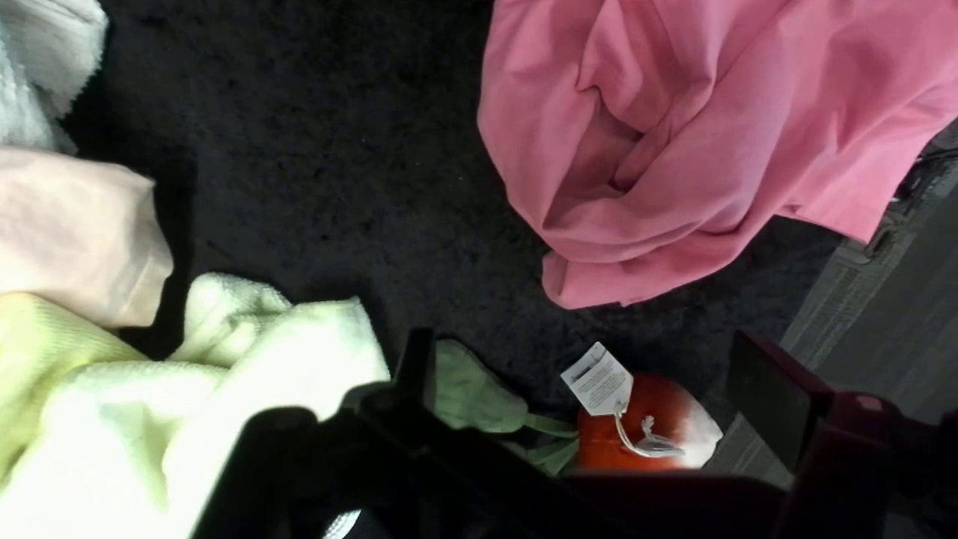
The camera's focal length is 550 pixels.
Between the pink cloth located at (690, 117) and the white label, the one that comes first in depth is the pink cloth.
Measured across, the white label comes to 3.2cm.
